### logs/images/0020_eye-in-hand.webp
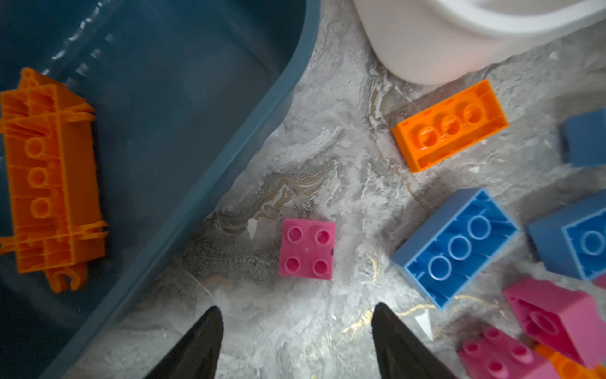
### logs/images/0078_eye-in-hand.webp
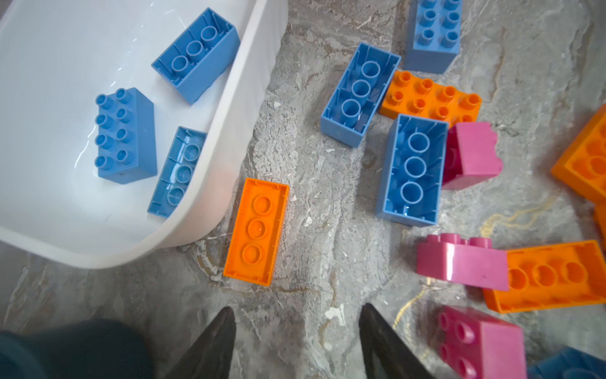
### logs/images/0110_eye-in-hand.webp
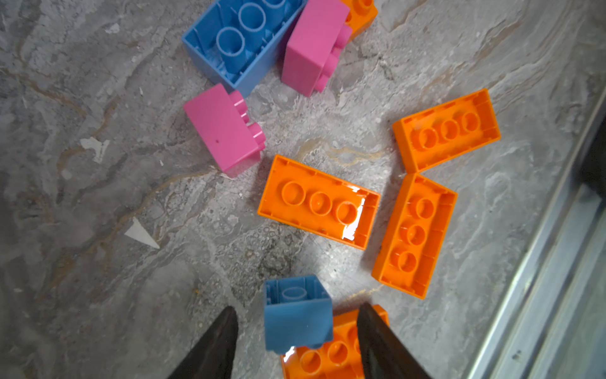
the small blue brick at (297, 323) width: 3 centimetres
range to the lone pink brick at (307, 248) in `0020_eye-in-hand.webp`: 13 centimetres
